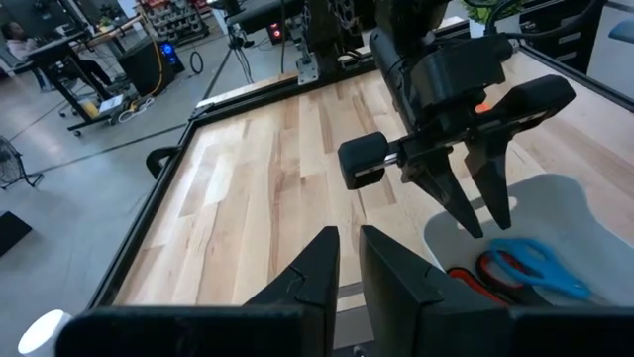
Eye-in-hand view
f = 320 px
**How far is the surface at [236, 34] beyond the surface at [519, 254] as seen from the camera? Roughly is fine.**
864mm.

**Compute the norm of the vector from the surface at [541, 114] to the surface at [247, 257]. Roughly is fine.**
363mm.

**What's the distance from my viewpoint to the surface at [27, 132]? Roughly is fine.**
4904mm.

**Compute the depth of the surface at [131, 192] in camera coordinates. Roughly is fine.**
2585mm.

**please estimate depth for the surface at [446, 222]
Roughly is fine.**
280mm.

